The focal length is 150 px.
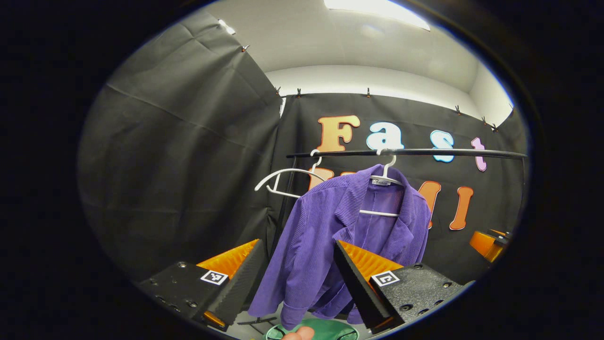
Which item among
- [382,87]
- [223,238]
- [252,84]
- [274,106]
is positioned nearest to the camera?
[223,238]

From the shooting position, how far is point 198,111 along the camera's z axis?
47.5cm

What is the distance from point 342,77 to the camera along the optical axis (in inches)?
64.54

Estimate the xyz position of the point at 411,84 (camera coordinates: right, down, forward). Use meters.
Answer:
(1.393, -1.259, 1.195)

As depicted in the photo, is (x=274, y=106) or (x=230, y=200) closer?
(x=230, y=200)

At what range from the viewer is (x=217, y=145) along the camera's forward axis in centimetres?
61.2

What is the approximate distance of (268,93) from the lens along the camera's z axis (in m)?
0.969

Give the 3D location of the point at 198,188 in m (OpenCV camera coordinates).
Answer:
(-0.431, 0.080, 0.523)

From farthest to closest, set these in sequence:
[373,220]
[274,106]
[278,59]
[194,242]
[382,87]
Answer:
1. [278,59]
2. [382,87]
3. [274,106]
4. [194,242]
5. [373,220]

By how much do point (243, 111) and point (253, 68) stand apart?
0.393m

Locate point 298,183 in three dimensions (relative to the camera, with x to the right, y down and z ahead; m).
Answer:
(-0.018, 0.085, 0.974)

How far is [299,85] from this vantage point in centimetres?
185.9

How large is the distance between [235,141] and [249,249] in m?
0.724

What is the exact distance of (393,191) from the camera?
326 mm

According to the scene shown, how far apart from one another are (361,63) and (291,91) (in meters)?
1.477

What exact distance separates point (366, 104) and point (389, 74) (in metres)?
1.297

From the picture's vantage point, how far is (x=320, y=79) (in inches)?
69.13

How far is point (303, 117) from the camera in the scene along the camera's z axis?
1064 mm

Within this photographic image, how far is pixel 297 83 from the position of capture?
1.886 metres

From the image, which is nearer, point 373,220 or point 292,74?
point 373,220

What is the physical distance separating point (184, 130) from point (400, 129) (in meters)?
1.123

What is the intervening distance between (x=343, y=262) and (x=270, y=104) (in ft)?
3.770

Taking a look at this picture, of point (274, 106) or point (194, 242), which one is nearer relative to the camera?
point (194, 242)
